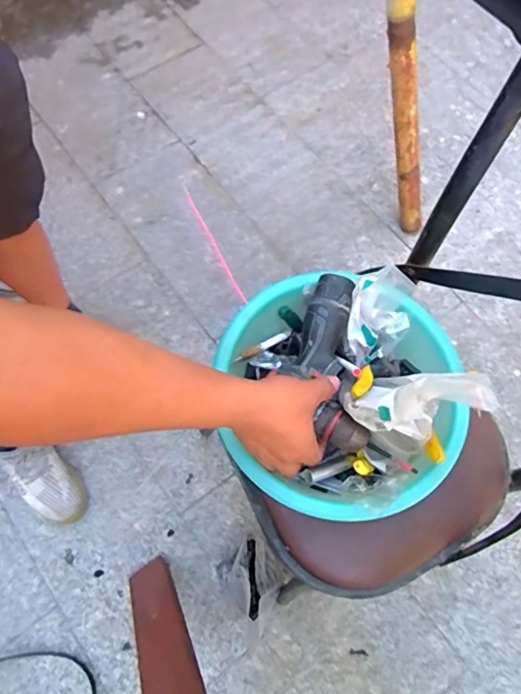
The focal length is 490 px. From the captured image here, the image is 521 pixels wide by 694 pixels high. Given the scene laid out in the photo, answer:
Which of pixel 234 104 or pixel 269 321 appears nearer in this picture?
pixel 269 321

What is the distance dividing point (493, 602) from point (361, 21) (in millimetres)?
1739

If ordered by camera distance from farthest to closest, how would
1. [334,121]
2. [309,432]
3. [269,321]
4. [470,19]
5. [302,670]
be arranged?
[470,19], [334,121], [302,670], [269,321], [309,432]

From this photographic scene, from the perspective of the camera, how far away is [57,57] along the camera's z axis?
153.6cm

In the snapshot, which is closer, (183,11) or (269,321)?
(269,321)

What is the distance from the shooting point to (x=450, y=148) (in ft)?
4.843

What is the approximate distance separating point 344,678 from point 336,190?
47.26 inches

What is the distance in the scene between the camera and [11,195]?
2.400 feet

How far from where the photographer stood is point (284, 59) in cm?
158.5

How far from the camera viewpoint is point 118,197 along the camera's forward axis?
4.515 feet

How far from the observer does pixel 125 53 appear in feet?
5.213

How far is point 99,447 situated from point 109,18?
4.637ft

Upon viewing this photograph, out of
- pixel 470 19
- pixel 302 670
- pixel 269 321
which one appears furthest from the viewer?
pixel 470 19

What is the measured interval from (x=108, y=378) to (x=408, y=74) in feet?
3.354

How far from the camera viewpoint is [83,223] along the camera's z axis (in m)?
1.337

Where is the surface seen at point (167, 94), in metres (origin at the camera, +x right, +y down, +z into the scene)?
(-0.285, -0.777, 1.521)

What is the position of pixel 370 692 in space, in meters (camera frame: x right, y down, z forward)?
(0.222, 0.696, 0.997)

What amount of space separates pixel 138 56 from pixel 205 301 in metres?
0.915

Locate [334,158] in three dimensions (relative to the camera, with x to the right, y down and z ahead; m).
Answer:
(0.218, -0.552, 1.450)

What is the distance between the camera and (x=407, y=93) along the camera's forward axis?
3.608ft

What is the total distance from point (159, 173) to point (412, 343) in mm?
1011

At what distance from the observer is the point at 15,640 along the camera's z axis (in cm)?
99.7

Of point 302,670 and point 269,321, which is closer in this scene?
point 269,321
